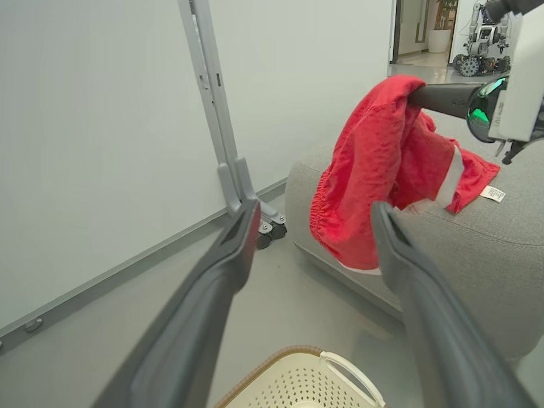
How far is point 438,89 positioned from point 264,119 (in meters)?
0.793

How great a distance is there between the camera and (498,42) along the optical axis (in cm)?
275.6

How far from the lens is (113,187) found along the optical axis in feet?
2.399

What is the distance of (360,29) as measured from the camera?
1111 mm

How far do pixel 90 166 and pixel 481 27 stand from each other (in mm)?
3999

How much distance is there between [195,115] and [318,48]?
54.4cm

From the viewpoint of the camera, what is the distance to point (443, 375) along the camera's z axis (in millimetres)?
51

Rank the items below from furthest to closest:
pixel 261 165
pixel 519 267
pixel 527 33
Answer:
pixel 261 165, pixel 519 267, pixel 527 33

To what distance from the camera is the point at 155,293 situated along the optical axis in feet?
2.646

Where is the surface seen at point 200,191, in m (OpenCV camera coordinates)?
(-0.217, -0.041, 0.899)

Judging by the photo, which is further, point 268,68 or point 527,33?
point 268,68

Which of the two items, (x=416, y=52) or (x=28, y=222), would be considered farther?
(x=416, y=52)

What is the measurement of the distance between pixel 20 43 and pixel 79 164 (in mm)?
250

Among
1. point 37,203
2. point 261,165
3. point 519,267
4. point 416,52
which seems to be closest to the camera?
point 519,267

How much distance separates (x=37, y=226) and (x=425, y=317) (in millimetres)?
807

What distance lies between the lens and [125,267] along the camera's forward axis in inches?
32.41

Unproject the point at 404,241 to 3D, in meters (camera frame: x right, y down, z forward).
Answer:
(0.041, 0.012, 0.083)

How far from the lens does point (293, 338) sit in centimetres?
63.6

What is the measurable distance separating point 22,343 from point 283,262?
0.676 metres

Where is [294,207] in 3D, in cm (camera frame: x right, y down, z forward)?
(5.7, 0.7, 66.1)

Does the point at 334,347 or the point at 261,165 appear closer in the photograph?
the point at 334,347

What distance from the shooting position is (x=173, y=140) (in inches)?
31.04

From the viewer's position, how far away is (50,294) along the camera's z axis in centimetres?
72.1
